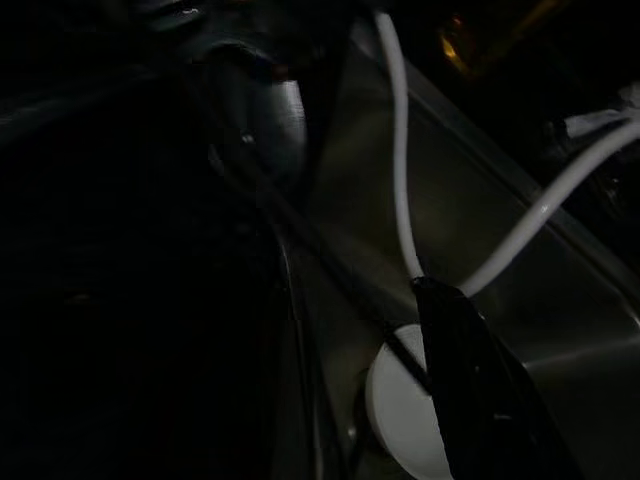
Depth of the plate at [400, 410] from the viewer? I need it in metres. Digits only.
0.406
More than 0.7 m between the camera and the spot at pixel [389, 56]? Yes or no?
no
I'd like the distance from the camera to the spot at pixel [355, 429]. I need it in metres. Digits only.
0.425
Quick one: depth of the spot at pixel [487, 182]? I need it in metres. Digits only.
0.384
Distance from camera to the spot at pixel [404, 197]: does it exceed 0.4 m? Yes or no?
no
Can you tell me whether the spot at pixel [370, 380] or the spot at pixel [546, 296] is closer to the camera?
spot at pixel [370, 380]
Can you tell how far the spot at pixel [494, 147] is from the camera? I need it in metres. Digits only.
0.376
